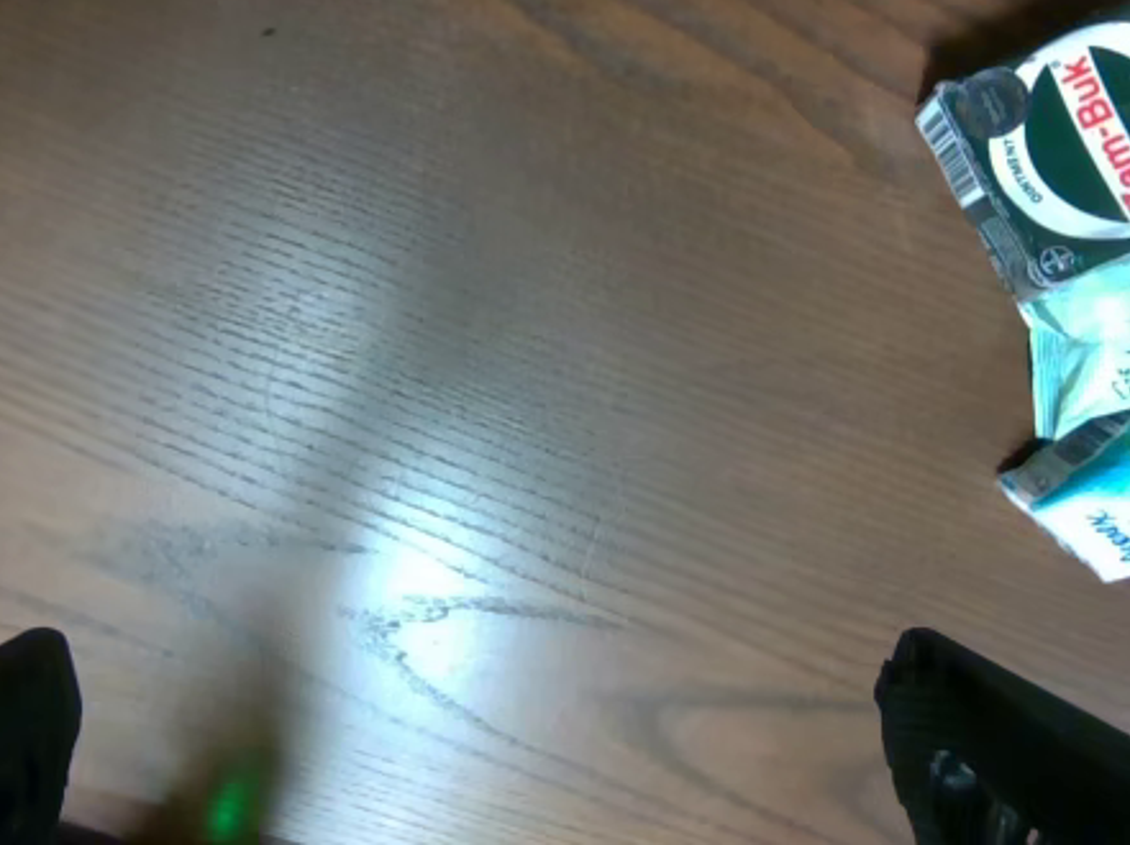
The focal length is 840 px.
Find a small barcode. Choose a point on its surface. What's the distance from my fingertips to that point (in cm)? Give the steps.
Where the fingertips would meet: at (460, 680), depth ≈ 9.5 cm
Small barcode: at (939, 131), depth ≈ 23.0 cm
Forward = object depth − fingertip depth = 23.0 − 9.5 = 13.5 cm
Right of the fingertips ≈ 13.2 cm
Down from the fingertips ≈ -10.5 cm
Total distance = √(forward² + right² + down²) = √(13.5² + 13.2² + (-10.5)²) = 21.6 cm
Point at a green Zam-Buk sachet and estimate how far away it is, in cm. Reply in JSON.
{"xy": [1105, 144], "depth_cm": 21.3}
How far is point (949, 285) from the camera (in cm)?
26.2
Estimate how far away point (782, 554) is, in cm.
30.3
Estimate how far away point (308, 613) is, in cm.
31.8
